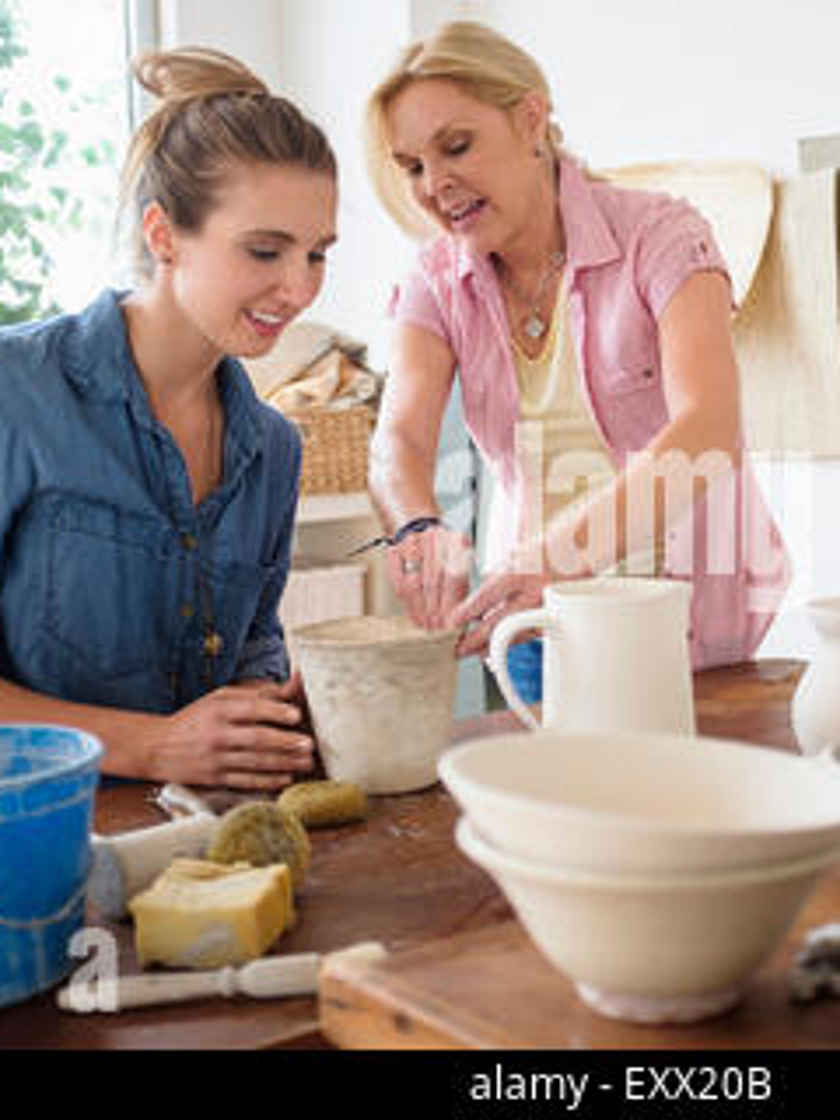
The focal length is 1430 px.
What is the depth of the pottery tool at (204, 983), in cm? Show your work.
Opposite edges: (57, 998), (383, 956)
True size across the line of sight ≈ 18.4 cm
Size in pixels = sqrt((383 - 57)^2 + (998 - 956)^2) = 329 px
Depth = focal length * true size / size in pixels = 1430 * 18.4 / 329 = 80.0 cm
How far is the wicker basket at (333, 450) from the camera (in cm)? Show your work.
Opposite edges: (333, 408), (333, 494)
True size across the line of sight ≈ 18.8 cm
Size in pixels = 494 - 408 = 86 px
Depth = focal length * true size / size in pixels = 1430 * 18.8 / 86 = 312.6 cm
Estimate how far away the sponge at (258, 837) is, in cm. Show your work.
Opposite edges: (218, 824), (311, 849)
True size across the line of sight ≈ 6.5 cm
Size in pixels = sqrt((311 - 218)^2 + (849 - 824)^2) = 96 px
Depth = focal length * true size / size in pixels = 1430 * 6.5 / 96 = 96.8 cm
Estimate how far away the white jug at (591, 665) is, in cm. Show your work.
Opposite edges: (487, 656), (691, 655)
True size across the line of sight ≈ 15.8 cm
Size in pixels = sqrt((691 - 487)^2 + (656 - 655)^2) = 204 px
Depth = focal length * true size / size in pixels = 1430 * 15.8 / 204 = 110.8 cm
